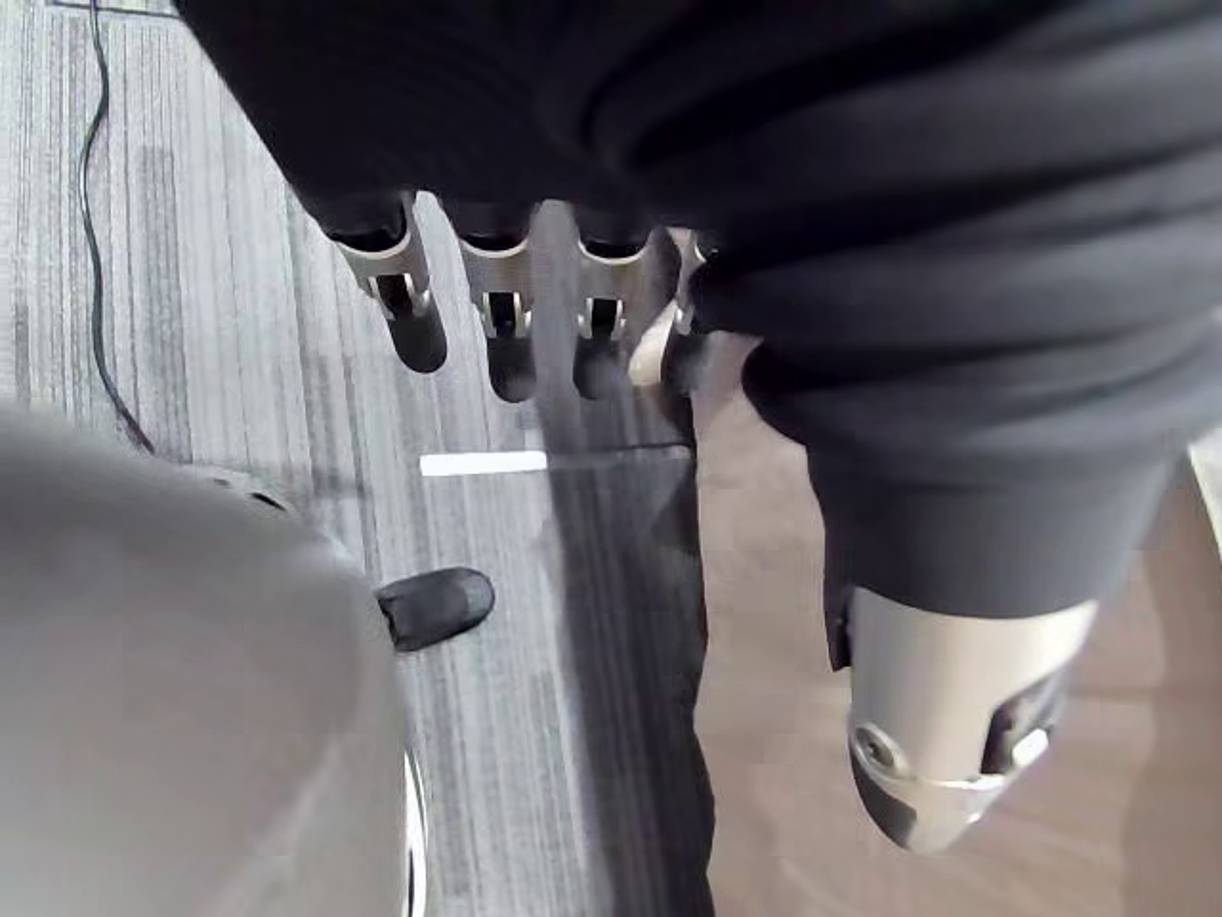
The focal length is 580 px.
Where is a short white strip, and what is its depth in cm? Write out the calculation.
Location: (451, 463)
Opposite edges: (420, 465), (546, 461)
Apparent span = √((546 − 420)² + (465 − 461)²) = 126 px
Physical span ≈ 12.7 cm
Depth = focal length × physical span ÷ apparent span = 580 × 12.7 ÷ 126 = 58.5 cm
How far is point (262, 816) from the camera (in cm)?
15.7
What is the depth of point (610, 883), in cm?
56.5
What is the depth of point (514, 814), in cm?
55.1
